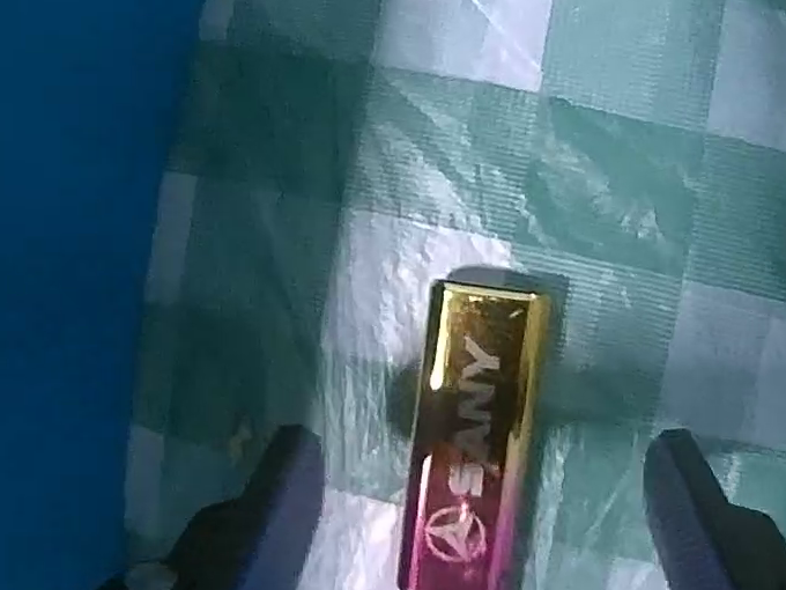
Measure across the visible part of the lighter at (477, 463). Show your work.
Real size ≈ 2.2 cm
Edge pixels: (411, 453), (528, 471)
Apparent size = √((528 - 411)² + (471 - 453)²) = 118 px
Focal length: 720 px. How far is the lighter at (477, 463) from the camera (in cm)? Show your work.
Distance = focal length · real size / apparent size = 720 · 2.2 / 118 = 13.4 cm
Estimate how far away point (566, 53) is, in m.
0.14
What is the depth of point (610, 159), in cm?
13.7
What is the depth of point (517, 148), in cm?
13.9
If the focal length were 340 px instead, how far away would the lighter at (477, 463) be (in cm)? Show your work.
Distance = focal length · real size / apparent size = 340 · 2.2 / 118 = 6.3 cm
